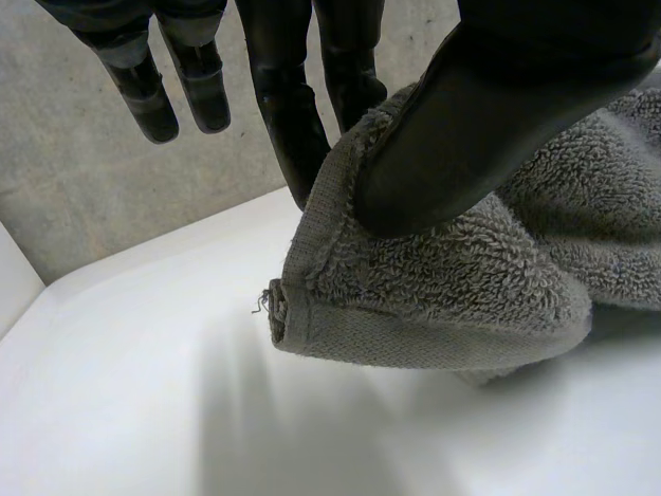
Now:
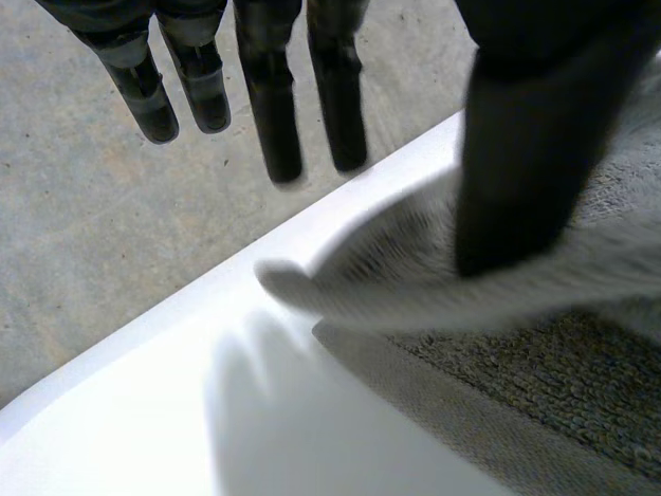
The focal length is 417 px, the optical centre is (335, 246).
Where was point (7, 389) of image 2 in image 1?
[61, 267]
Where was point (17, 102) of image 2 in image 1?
[96, 64]
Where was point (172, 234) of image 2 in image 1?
[192, 181]
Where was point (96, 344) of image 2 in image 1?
[125, 250]
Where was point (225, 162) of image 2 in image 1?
[242, 134]
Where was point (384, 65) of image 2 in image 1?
[387, 76]
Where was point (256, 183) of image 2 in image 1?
[263, 154]
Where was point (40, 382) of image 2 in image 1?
[84, 267]
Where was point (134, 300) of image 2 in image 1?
[157, 224]
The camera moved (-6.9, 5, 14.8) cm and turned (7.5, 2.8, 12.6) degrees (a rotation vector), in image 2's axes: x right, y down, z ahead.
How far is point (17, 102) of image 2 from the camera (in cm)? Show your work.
Match in image 1: (96, 64)
Lens distortion: small
With the camera's turn undone = (96, 64) rotated by (-7.5, -2.8, -12.6) degrees = (50, 178)
Shift in y = 178 - 102 = 76 px
Pixels from centre = 178 - 246 = -68 px
Depth = (focal length × move down - pixels from centre × move ahead) / shift = (417 × 5 - (-68) × 14.8) / 76 = (2085 - (-1006.4)) / 76 = 3091.4 / 76 = 40.7 cm
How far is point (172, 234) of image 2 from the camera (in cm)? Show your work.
Match in image 1: (192, 181)
Lens distortion: small
With the camera's turn undone = (192, 181) rotated by (-7.5, -2.8, -12.6) degrees = (165, 270)
Shift in y = 270 - 234 = 36 px
Pixels from centre = 270 - 246 = 24 px
Depth = (focal length × move down - pixels from centre × move ahead) / shift = (417 × 5 - 24 × 14.8) / 36 = (2085 - 355.2) / 36 = 1729.8 / 36 = 48.0 cm
